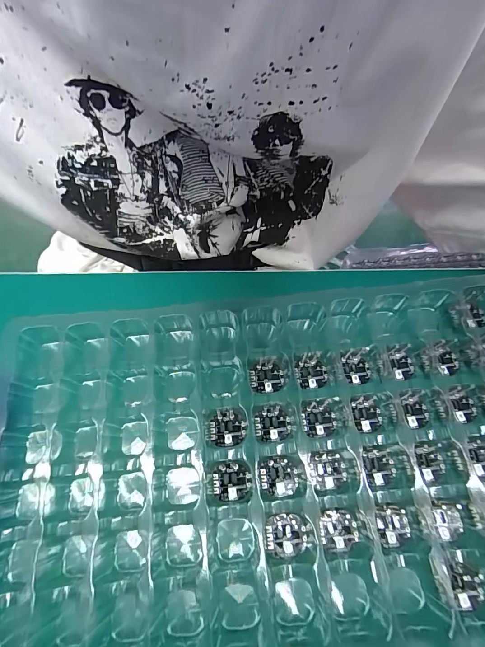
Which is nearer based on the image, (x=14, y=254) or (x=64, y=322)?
(x=64, y=322)

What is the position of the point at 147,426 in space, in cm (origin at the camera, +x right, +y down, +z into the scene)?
(-6.5, 7.0, 22.2)

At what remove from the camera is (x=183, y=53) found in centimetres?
17.8

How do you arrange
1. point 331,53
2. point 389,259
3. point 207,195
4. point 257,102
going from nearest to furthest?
point 331,53 < point 257,102 < point 207,195 < point 389,259

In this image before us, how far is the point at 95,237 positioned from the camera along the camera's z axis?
31.2 cm

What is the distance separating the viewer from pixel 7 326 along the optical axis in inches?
8.64

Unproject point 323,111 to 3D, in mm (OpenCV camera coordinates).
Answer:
(53, -138, 213)

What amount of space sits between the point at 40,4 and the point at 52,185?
0.346 feet

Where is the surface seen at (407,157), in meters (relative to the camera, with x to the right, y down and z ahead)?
(0.111, -0.111, 0.219)

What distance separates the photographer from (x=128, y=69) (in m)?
0.18

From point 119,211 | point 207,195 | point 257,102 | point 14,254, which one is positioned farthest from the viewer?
point 14,254

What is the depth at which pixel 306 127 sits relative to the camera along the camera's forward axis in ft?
0.72

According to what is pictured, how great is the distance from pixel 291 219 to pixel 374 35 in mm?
176

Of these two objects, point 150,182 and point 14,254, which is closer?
point 150,182

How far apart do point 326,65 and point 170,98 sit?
0.09 metres

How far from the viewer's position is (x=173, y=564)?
0.19 metres

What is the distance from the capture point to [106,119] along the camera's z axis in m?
0.23

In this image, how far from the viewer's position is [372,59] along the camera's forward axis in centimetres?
18.4

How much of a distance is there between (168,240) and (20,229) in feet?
3.55

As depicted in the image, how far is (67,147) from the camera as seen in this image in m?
0.23

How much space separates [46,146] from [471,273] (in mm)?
309

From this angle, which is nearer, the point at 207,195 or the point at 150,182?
the point at 150,182

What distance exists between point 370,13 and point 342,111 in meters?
0.05
